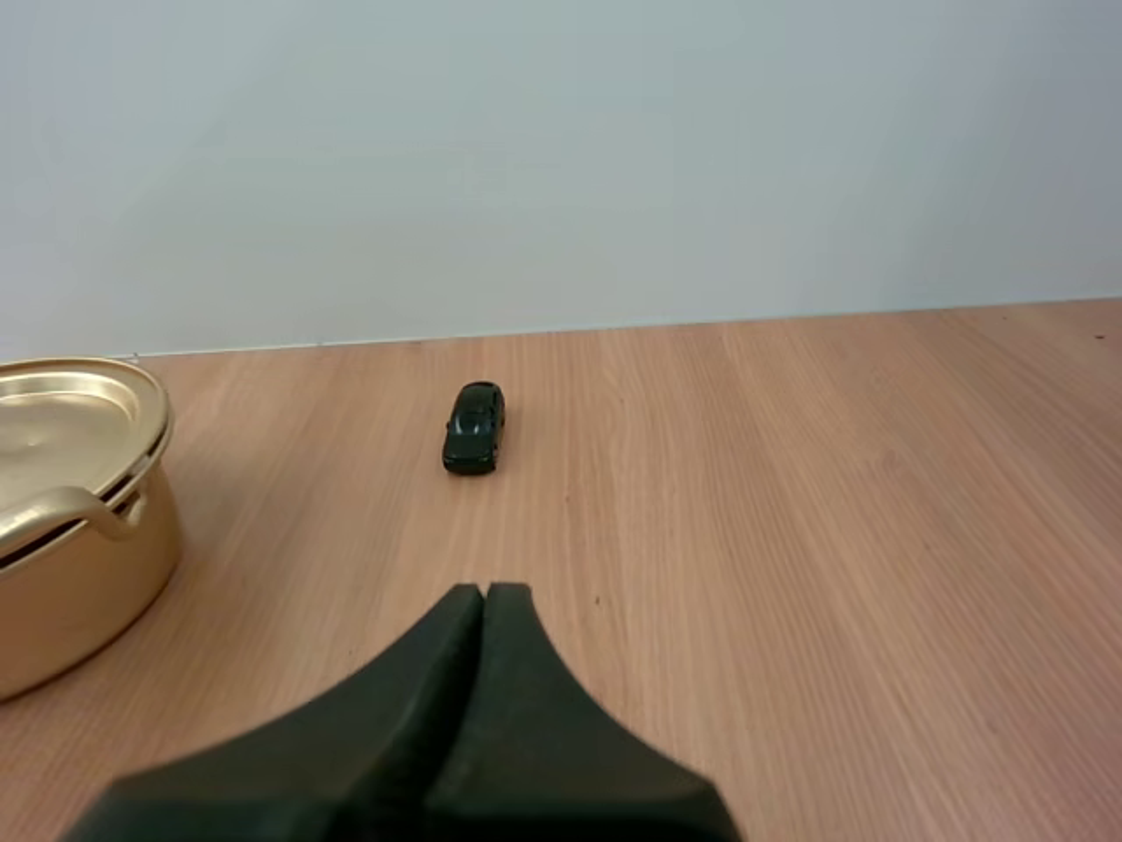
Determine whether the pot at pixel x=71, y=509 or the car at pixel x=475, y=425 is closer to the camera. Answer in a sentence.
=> The pot is nearer.
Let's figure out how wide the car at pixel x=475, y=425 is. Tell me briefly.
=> Approximately 29 mm.
